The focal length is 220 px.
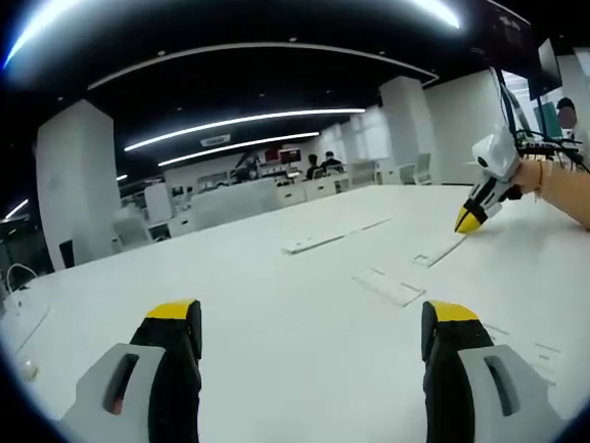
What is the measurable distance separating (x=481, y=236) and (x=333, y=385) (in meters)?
0.33

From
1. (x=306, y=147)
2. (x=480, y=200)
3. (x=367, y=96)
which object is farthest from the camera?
(x=306, y=147)

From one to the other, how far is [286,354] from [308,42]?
3.20m

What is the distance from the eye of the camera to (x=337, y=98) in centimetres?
421.7

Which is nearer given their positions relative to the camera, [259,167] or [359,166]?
[359,166]

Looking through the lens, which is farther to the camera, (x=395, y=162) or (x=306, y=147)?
(x=306, y=147)

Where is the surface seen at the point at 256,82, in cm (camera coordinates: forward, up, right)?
(309.7, 236.7, -70.6)

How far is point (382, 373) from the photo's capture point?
12.0 centimetres

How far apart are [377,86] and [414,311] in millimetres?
4996

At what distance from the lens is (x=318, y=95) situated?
13.009 ft

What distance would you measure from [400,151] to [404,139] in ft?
0.94

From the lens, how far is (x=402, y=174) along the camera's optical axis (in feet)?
9.75

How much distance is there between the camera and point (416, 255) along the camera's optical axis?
0.934ft

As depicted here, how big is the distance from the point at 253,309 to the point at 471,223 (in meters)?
0.38

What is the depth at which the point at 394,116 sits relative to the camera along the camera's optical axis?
3.79m

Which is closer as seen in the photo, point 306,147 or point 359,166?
point 359,166

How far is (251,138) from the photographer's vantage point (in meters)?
4.85

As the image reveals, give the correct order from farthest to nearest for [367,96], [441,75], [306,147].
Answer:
1. [306,147]
2. [367,96]
3. [441,75]

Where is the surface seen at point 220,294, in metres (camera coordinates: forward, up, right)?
(0.313, -0.115, -0.119)

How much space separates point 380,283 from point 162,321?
239 mm

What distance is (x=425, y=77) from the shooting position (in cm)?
322.0

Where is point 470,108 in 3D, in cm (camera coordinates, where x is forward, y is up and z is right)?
(278.8, 225.9, 351.1)

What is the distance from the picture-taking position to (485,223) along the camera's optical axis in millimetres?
297
